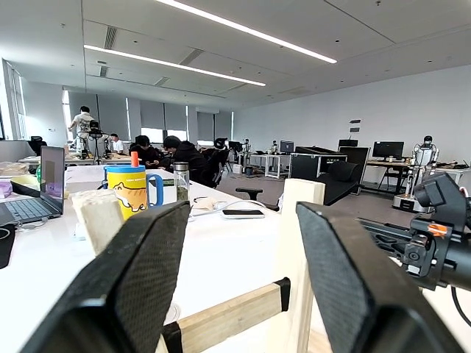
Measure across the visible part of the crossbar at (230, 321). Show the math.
Physical size ~ 2.6 cm
Edges: (223, 303), (236, 334)
Size in pixels = sqrt((236 - 223)**2 + (334 - 303)**2) = 34 px
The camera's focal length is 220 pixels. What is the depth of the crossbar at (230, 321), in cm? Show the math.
Depth = focal length * physical size / size in pixels = 220 * 2.6 / 34 = 16.8 cm
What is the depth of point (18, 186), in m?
1.067
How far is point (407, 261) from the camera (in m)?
0.205
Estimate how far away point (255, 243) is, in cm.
60.8
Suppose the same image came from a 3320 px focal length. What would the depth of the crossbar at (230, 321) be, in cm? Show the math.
Depth = focal length * physical size / size in pixels = 3320 * 2.6 / 34 = 253.9 cm
